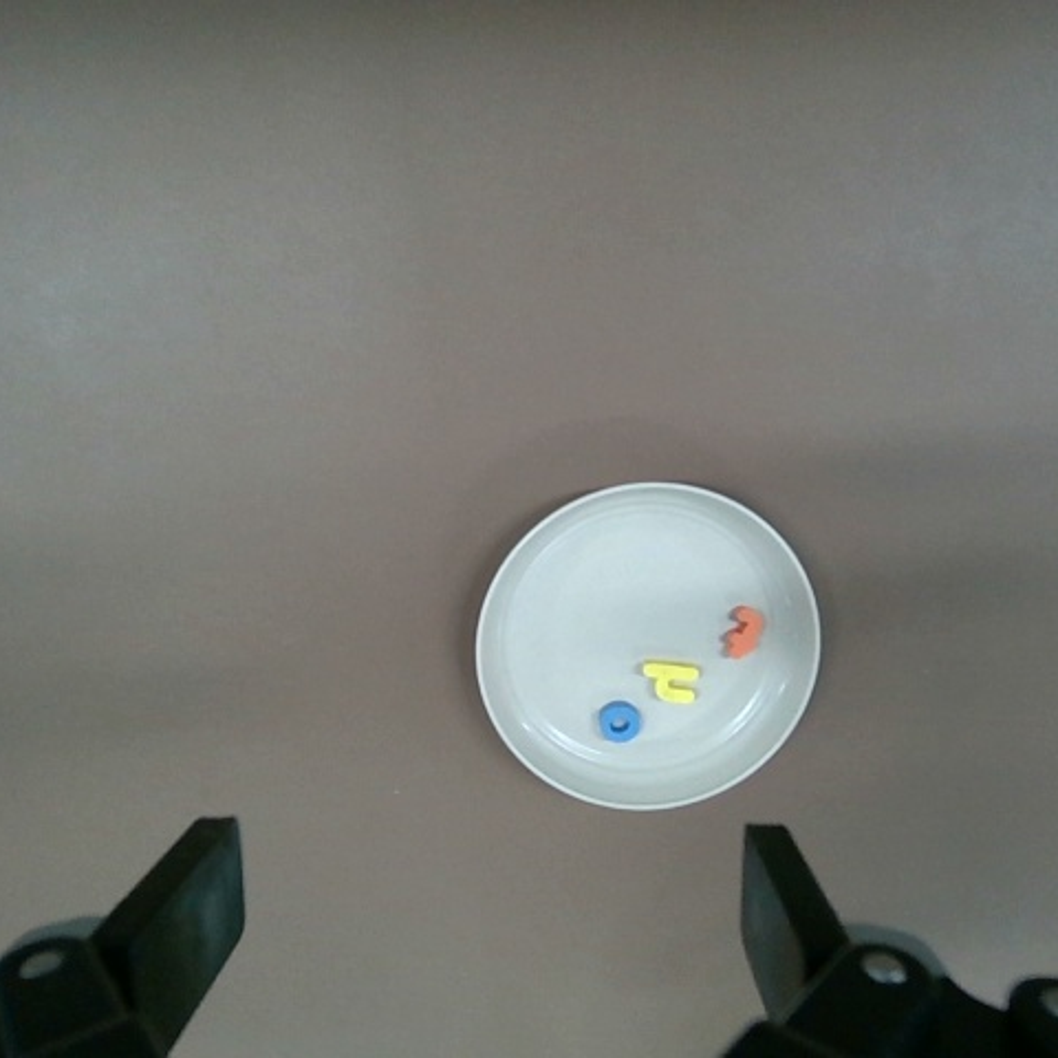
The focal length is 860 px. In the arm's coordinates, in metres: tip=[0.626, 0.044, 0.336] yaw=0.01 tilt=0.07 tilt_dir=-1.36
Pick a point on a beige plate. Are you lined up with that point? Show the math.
Beige plate: pixel (563, 598)
Where the gripper would land: (523, 537)
Error right in the image ≈ 0.022 m
Error up in the image ≈ -0.040 m
Image right, in the arm's axes = (cos(yaw), sin(yaw)) = (cos(0.01), sin(0.01)) = (1.000, 0.010)
Image up, in the arm's axes = (-sin(yaw), cos(yaw)) = (-0.010, 1.000)
Move = error right × image right + error up × image up = 0.022 × (1.000, 0.010) + (-0.040) × (-0.010, 1.000) = (0.022, -0.040) m
Goal = tip + move = (0.626, 0.044) + (0.022, -0.040) = (0.648, 0.004) m
Distance to move = √(0.022² + (-0.040)²) = 0.046 m
Lined up (within 0.02 m)? 0.046 ≥ 0.02, so no
